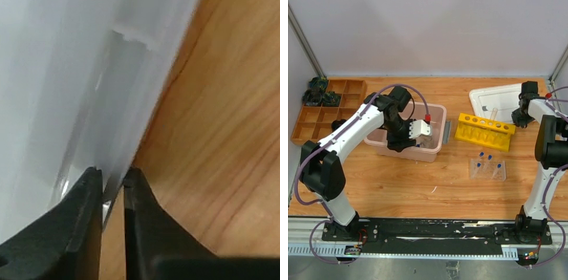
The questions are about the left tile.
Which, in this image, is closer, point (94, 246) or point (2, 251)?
point (2, 251)

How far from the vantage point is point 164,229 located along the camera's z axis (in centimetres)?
9.4

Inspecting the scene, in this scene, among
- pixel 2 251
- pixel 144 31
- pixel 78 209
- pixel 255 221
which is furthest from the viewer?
pixel 255 221

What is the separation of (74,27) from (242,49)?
4.9cm

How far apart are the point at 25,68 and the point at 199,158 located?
0.062m

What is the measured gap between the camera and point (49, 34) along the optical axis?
13.6 centimetres

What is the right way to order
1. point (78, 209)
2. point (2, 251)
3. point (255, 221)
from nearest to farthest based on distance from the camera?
point (2, 251) → point (78, 209) → point (255, 221)

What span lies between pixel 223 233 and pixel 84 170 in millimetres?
52

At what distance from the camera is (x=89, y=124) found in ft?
0.484

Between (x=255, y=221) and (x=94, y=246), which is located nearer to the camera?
(x=94, y=246)

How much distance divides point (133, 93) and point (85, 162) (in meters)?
0.032

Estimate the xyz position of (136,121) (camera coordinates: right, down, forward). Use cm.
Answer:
(-0.1, -0.6, 14.2)

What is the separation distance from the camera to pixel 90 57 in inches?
5.36

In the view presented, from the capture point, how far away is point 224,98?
13.2 centimetres

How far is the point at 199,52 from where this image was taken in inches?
5.01

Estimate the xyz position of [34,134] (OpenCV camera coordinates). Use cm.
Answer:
(-3.6, -0.2, 15.4)

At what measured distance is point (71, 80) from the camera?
14.1 centimetres

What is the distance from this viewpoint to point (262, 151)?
0.137 meters

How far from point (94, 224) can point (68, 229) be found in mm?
22

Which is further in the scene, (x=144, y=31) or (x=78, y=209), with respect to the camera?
(x=144, y=31)

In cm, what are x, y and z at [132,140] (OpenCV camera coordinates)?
(-0.2, 0.0, 14.6)

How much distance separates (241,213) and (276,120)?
0.115 feet

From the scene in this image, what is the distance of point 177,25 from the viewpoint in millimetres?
126
